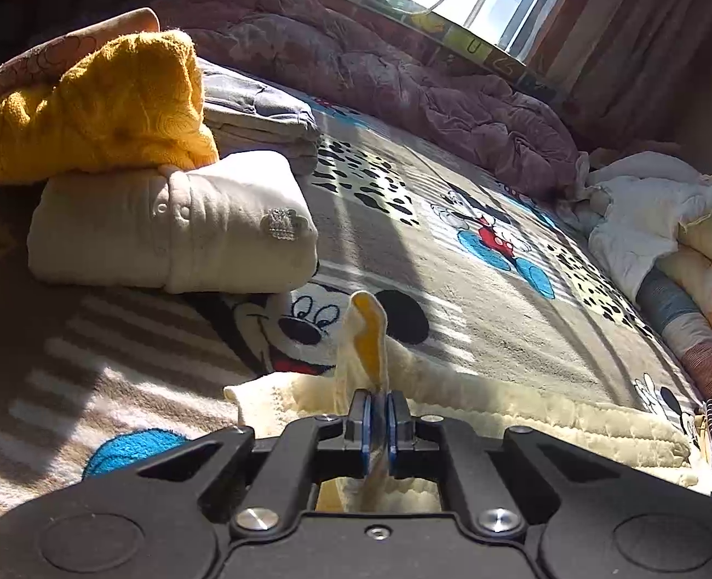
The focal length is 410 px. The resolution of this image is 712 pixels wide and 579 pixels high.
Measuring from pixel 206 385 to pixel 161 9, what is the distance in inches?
53.49

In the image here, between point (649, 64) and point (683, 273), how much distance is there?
116.9 centimetres

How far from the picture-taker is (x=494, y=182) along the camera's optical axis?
111.0cm

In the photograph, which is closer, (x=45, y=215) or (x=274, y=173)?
(x=45, y=215)

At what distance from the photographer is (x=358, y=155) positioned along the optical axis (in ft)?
2.331

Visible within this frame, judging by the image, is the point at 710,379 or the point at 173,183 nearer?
the point at 173,183

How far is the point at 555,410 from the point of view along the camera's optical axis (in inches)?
11.01

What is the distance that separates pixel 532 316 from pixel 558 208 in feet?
2.928

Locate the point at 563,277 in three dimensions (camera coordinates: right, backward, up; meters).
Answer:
(0.374, -0.673, 0.024)

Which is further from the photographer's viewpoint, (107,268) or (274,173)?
(274,173)

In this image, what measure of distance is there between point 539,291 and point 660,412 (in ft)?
0.858

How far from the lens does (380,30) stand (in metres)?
1.261

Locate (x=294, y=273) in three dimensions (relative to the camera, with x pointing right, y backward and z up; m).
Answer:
(-0.041, -0.272, 0.011)

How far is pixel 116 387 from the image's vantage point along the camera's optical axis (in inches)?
7.22

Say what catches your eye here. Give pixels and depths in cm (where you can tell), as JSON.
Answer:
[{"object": "yellow towel", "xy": [98, 109], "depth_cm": 19.8}, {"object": "folded cream garment", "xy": [173, 225], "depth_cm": 22.4}, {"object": "pale yellow garment", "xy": [487, 406]}, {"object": "Mickey blanket", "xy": [487, 292], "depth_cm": 46.7}]

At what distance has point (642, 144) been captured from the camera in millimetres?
1340

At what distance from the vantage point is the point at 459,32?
126.0cm

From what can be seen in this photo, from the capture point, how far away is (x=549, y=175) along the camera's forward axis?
1.181 m
